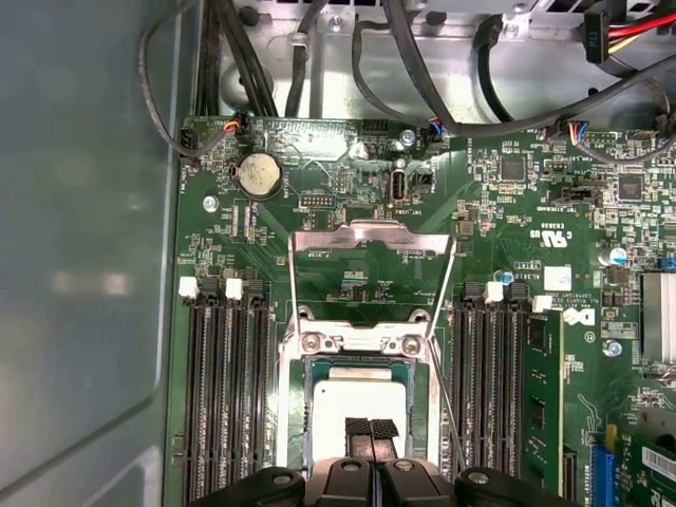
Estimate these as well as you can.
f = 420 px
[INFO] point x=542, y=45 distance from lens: 0.22 m
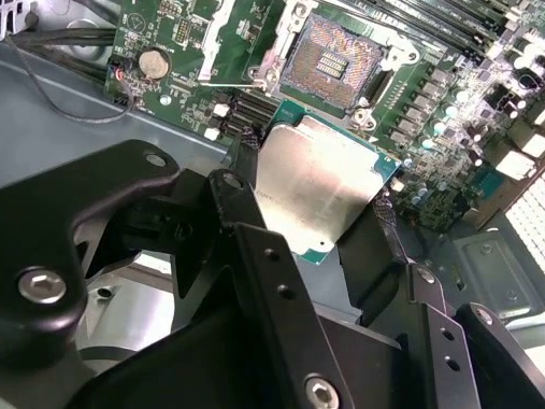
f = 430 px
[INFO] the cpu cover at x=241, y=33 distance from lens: 0.29 m
